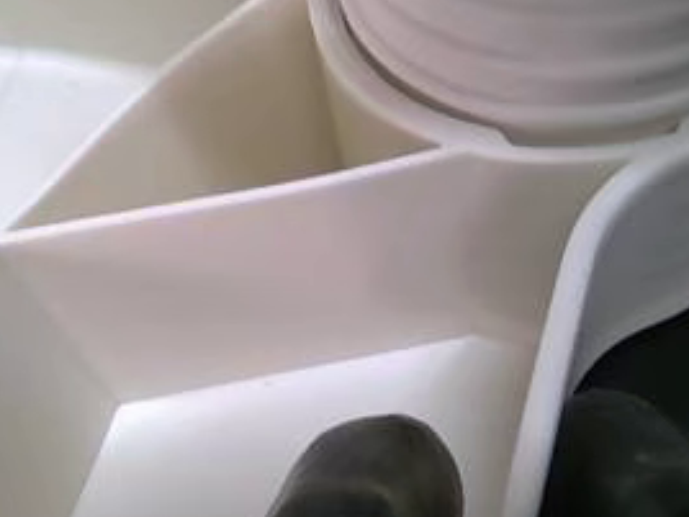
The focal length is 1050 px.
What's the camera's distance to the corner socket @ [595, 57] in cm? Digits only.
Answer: 9.3
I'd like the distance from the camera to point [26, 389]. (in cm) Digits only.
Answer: 12.5
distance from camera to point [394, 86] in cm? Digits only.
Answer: 10.8
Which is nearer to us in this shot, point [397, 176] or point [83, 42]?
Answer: point [397, 176]
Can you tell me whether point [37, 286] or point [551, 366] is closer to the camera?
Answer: point [551, 366]
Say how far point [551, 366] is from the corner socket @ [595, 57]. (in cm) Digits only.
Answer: 2.7
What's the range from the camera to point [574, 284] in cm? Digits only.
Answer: 9.4
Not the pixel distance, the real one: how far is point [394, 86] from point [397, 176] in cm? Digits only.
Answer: 0.9
